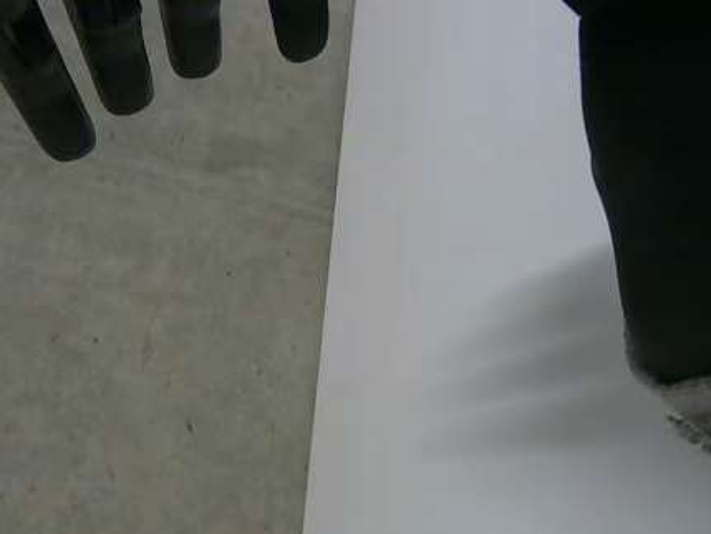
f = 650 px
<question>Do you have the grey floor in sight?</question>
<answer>Yep.</answer>
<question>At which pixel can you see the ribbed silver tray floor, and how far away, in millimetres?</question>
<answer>I can't tell, because I don't see any ribbed silver tray floor.</answer>
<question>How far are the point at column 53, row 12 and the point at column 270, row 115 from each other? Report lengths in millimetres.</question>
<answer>Around 204 mm.</answer>
